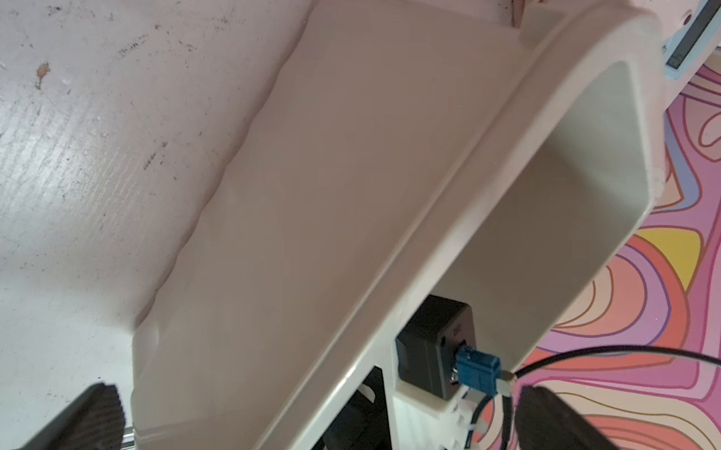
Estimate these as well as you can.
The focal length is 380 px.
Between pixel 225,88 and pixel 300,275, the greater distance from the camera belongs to pixel 225,88.
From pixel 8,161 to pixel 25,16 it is 5.8 cm.
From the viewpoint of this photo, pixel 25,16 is 12.7 cm away.
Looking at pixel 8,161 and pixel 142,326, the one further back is pixel 142,326.
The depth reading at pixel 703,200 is 68.3 cm.
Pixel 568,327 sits 77.2 cm from the camera.
